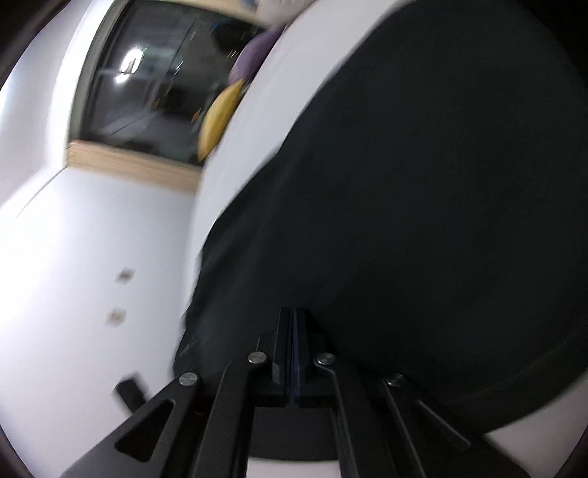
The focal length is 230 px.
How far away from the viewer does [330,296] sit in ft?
0.413

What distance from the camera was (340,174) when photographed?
0.446 ft

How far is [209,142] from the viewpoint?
1049 mm

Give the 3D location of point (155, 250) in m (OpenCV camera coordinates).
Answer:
(-1.050, -0.041, 1.549)

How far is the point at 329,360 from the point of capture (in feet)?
0.274

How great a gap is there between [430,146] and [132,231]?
1.963 m

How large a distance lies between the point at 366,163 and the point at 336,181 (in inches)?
0.93

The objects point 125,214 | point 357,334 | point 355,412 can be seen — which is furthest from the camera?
point 125,214

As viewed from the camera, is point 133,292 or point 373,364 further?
point 133,292

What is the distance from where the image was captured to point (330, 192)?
141mm

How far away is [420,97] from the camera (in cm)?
9.0

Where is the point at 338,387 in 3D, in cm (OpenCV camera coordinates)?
(1.6, 4.4, 6.7)

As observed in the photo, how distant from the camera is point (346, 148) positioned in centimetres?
13.4

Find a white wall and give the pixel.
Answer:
(74, 276)

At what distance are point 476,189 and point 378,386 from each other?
0.286ft

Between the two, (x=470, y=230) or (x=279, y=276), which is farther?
(x=279, y=276)

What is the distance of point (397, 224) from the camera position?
0.330ft

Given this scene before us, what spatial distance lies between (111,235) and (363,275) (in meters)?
1.892
